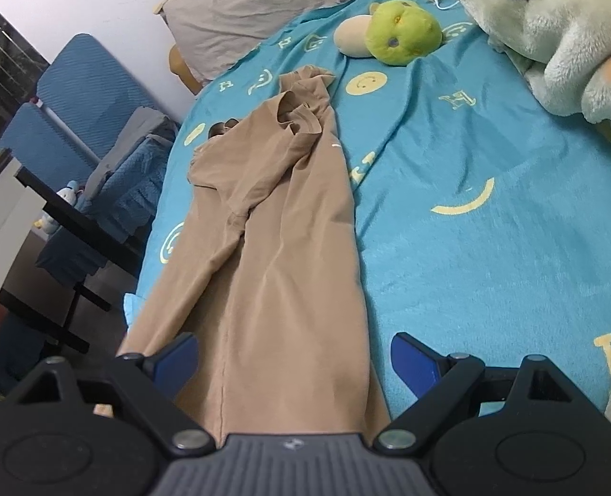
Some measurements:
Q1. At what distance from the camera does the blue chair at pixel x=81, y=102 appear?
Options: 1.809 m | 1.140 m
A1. 1.140 m

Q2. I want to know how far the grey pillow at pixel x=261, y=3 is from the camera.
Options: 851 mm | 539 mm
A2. 851 mm

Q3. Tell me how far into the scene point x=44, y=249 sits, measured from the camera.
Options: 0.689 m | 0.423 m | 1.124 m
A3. 1.124 m

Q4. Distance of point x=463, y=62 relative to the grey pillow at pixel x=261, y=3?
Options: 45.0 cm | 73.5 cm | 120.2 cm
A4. 73.5 cm

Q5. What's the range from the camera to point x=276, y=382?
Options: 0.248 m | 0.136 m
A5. 0.248 m

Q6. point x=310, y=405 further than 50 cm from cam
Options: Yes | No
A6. No

